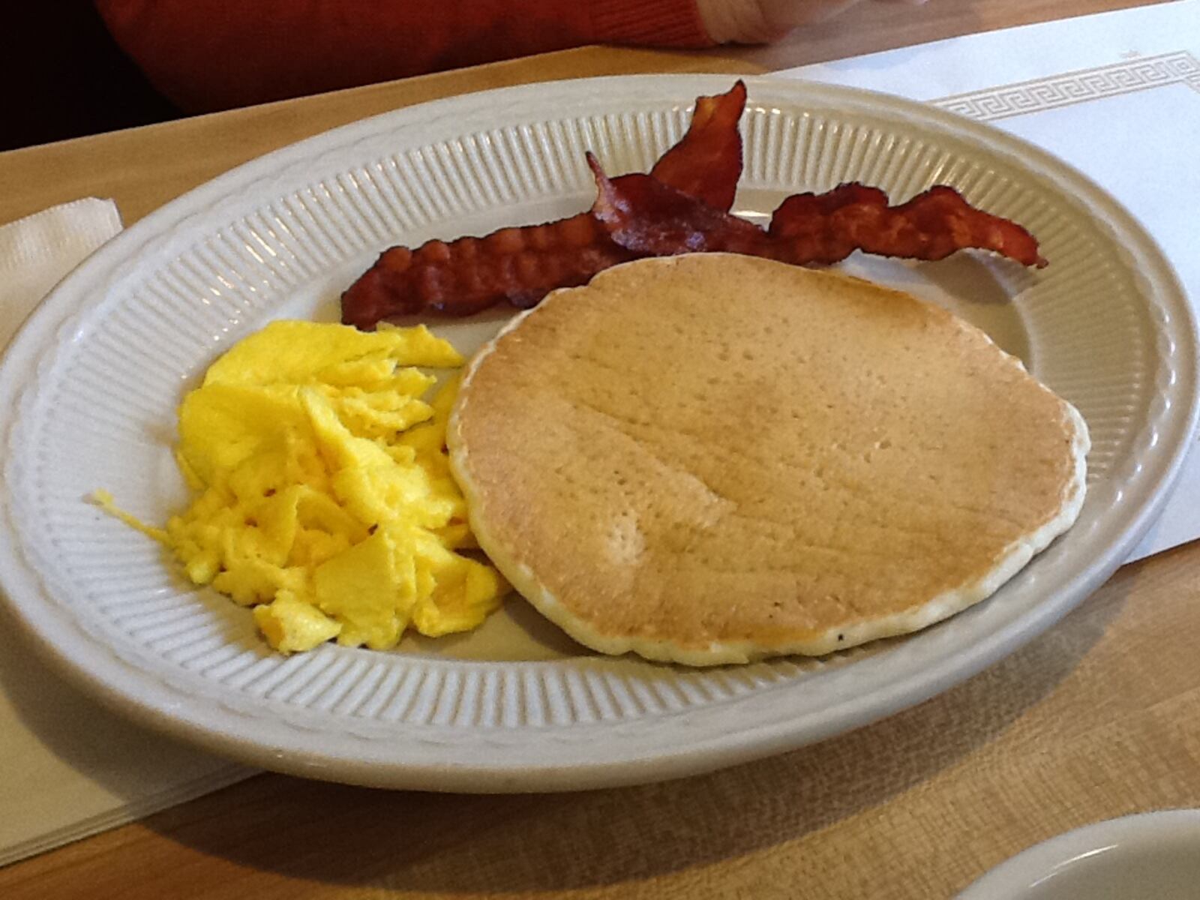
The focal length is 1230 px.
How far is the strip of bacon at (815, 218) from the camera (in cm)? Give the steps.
Opposite edges: (594, 200), (1039, 243)
Real span ≈ 13.5 cm
Apparent span = √((1039 − 594)² + (243 − 200)²) = 447 px
Distance from the camera = focal length × real span / apparent span = 1230 × 13.5 / 447 = 37.1 cm
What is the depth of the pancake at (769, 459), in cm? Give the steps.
Opposite edges: (446, 447), (1091, 447)
Real span ≈ 15.5 cm
Apparent span = 1091 − 446 = 645 px
Distance from the camera = focal length × real span / apparent span = 1230 × 15.5 / 645 = 29.6 cm
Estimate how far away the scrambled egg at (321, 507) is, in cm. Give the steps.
Opposite edges: (89, 497), (461, 497)
Real span ≈ 9.0 cm
Apparent span = 461 − 89 = 372 px
Distance from the camera = focal length × real span / apparent span = 1230 × 9.0 / 372 = 29.8 cm
